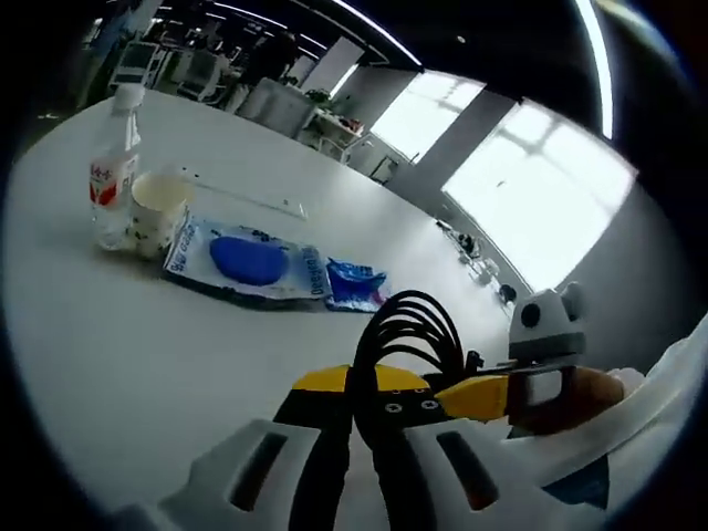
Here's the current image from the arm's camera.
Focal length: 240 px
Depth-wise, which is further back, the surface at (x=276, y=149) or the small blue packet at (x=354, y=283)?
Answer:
surface at (x=276, y=149)
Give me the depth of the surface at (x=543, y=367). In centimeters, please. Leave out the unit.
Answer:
11.4
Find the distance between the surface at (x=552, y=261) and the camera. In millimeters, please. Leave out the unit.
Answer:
1630
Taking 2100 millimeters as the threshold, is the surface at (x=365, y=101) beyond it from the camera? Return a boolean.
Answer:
True
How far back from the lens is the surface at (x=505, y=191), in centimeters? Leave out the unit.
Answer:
207.4
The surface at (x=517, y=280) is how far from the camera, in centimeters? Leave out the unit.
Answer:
185.0
